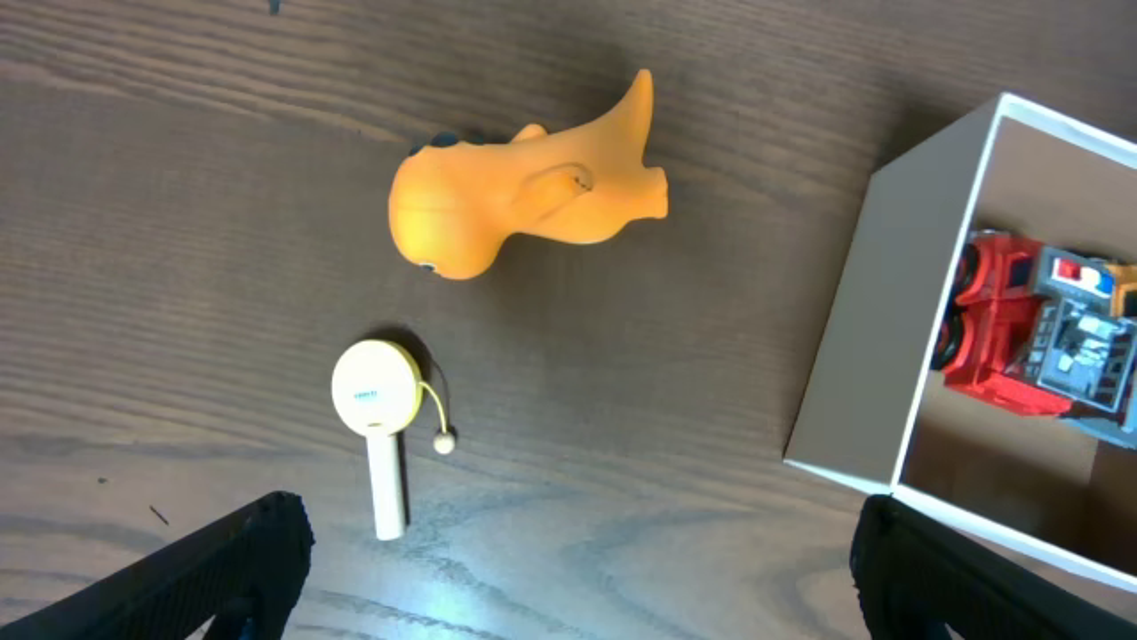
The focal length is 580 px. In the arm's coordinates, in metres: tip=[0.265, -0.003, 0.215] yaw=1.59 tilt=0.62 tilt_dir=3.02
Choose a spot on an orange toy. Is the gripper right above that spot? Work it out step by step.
Orange toy: at (562, 185)
Where the gripper would land: (529, 445)
Error right in the image ≈ 0.010 m
Error up in the image ≈ 0.118 m
Image right, in the arm's axes = (cos(yaw), sin(yaw)) = (cos(1.59), sin(1.59)) = (-0.019, 1.000)
Image up, in the arm's axes = (-sin(yaw), cos(yaw)) = (-1.000, -0.019)
Move = error right × image right + error up × image up = 0.010 × (-0.019, 1.000) + 0.118 × (-1.000, -0.019) = (-0.118, 0.008) m
Target = tip + move = (0.265, -0.003) + (-0.118, 0.008) = (0.147, 0.005) m
Distance to move = √((-0.118)² + 0.008²) = 0.118 m
Lined up (within 0.02 m)? 0.118 ≥ 0.02, so no
